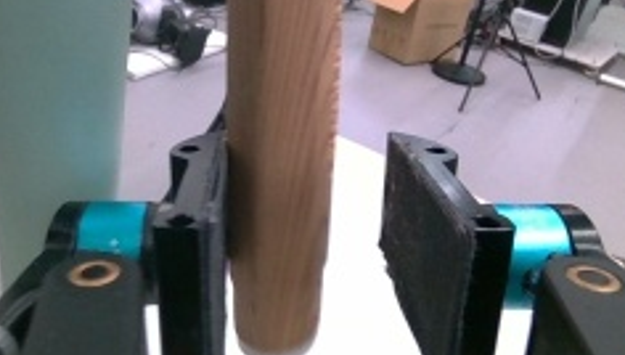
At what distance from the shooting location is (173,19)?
2.465 m

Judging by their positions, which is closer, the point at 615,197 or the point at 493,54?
the point at 615,197

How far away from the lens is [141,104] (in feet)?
6.942

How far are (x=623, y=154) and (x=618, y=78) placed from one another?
110.3cm

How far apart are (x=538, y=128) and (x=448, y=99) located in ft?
1.318

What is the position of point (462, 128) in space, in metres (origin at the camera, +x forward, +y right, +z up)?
(2.475, 0.617, 0.209)

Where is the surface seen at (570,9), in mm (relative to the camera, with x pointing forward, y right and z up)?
(3475, 1497, 988)

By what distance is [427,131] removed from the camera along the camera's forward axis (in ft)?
7.810

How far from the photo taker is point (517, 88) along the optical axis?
3.000 m

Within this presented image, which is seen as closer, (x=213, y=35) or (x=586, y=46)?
(x=213, y=35)

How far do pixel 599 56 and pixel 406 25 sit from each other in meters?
1.379

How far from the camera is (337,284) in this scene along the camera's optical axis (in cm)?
58.3

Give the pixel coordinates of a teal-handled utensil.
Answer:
(41, 35)

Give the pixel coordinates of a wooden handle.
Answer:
(284, 35)

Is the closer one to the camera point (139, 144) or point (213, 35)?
point (139, 144)

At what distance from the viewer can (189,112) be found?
213.7 centimetres

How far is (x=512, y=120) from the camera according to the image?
8.685 ft

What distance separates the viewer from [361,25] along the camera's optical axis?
11.422ft

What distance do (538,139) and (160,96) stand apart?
1580mm
